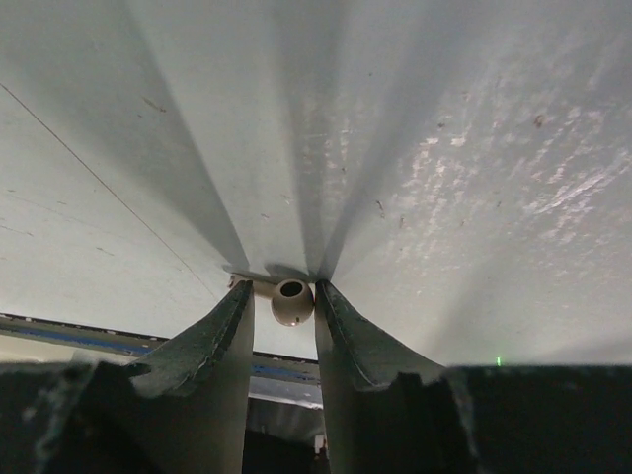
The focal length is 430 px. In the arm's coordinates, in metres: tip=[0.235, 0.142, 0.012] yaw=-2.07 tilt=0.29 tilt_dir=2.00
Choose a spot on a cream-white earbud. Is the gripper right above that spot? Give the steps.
Cream-white earbud: at (289, 295)
Going straight down, the gripper lands at: (284, 287)
Offset right in the image: about 0.002 m
Offset up in the image: about 0.000 m
Image right, in the arm's axes = (cos(yaw), sin(yaw)) = (cos(-2.07), sin(-2.07)) = (-0.479, -0.878)
Image up, in the arm's axes = (-sin(yaw), cos(yaw)) = (0.878, -0.479)
Move = offset right * image right + offset up * image up = 0.002 * (-0.479, -0.878) + 0.000 * (0.878, -0.479) = (-0.001, -0.002) m
Goal = tip + move = (0.235, 0.142) + (-0.001, -0.002) = (0.234, 0.140) m
Distance to move = sqrt((-0.001)^2 + (-0.002)^2) = 0.002 m
Lined up (within 0.02 m)? 0.002 < 0.02, so yes
